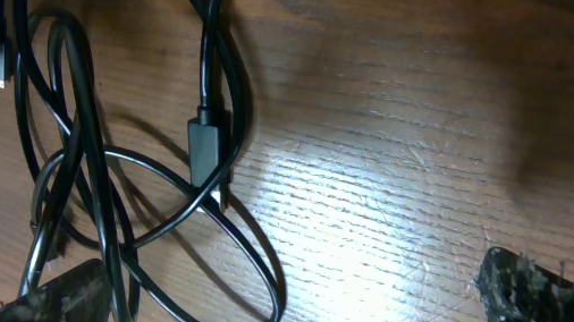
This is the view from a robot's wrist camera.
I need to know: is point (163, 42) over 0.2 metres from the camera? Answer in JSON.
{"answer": false}

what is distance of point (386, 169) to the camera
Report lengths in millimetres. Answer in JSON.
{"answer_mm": 122}

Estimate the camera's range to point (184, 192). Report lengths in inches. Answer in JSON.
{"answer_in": 5.8}

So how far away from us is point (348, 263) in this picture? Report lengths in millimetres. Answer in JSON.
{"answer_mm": 139}

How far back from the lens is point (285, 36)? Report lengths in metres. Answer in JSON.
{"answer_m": 0.120}

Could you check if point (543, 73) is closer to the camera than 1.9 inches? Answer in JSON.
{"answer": false}

